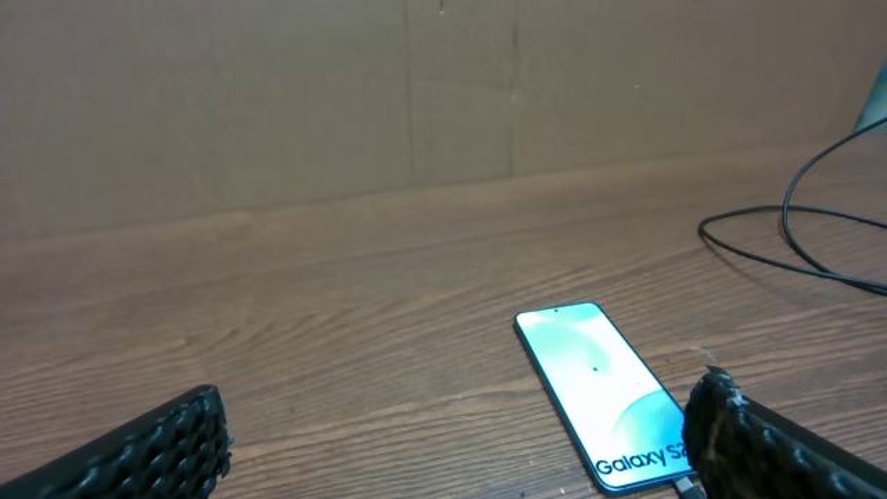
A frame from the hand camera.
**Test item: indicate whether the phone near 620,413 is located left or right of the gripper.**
Right

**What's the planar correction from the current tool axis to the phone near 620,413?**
0.11 m to the right; 0.15 m down

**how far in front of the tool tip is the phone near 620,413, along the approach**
Approximately 0.14 m

